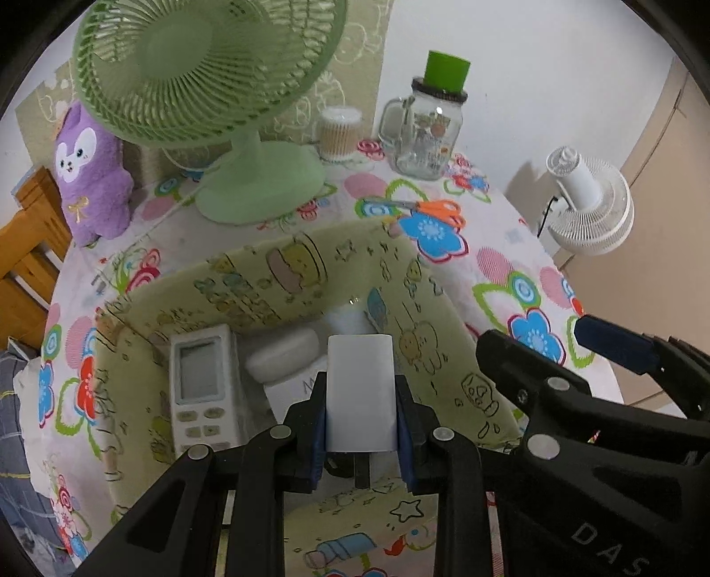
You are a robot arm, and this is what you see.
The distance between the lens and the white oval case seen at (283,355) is 16 cm.
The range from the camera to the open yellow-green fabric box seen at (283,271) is 16 cm.
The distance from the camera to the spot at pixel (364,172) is 34 cm.
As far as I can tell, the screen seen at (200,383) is 14 cm from the camera.
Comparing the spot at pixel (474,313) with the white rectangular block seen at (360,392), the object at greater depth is the spot at pixel (474,313).
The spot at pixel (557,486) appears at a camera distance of 3 cm.
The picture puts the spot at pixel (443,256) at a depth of 28 cm.
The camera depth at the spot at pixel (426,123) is 27 cm.
